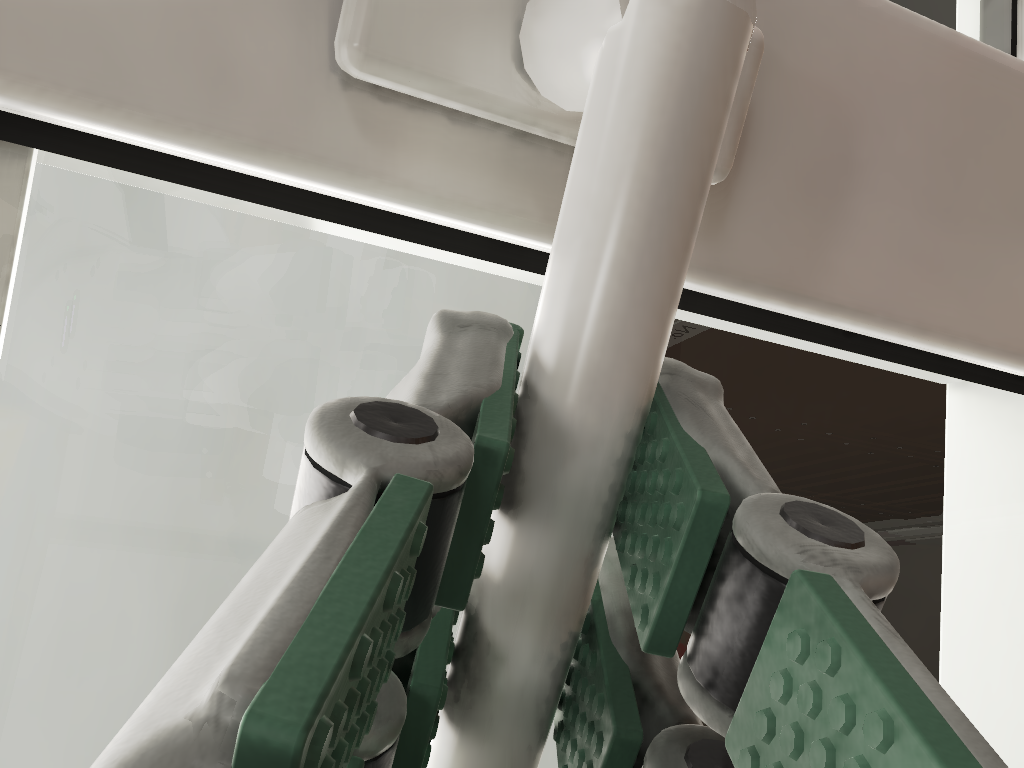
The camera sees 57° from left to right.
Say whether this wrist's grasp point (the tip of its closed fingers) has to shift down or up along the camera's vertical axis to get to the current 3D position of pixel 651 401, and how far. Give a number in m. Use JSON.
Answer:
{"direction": "up", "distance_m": 0.020}

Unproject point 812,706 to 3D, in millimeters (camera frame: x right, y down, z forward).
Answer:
(24, 26, 75)

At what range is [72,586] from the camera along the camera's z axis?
1.777 metres

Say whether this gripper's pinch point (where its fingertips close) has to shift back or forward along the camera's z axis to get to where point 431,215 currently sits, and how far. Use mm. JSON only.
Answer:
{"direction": "forward", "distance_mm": 30}

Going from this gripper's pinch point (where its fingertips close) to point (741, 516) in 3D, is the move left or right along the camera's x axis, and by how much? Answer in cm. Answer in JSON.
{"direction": "right", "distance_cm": 1.9}

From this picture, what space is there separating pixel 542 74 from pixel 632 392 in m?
0.052

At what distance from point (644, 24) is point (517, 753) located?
3.63 inches

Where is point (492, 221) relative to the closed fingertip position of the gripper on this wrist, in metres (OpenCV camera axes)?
(-0.007, -0.049, 0.031)

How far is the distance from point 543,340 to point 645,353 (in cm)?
1.3

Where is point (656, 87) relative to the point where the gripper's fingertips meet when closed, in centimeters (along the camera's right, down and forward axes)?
(1.3, -5.6, -1.9)

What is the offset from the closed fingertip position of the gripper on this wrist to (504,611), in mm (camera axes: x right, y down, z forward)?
(-4, 7, -9)

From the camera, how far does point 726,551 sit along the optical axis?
0.302 feet

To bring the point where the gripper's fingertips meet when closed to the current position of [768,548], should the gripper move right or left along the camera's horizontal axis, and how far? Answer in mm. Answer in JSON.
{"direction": "right", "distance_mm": 20}

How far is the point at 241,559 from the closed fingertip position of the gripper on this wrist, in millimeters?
1895

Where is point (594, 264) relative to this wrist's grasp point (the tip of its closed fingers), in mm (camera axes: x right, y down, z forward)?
(7, -36, -15)

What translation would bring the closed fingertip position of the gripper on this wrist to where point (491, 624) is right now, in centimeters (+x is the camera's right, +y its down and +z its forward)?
(-0.6, 0.9, -0.8)

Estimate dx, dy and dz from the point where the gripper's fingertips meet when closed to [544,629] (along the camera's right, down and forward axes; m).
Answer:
(0.001, 0.009, -0.009)

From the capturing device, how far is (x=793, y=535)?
8.7cm

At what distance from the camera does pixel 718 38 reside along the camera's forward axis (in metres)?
0.109

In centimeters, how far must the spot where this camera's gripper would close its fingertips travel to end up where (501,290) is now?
211.4
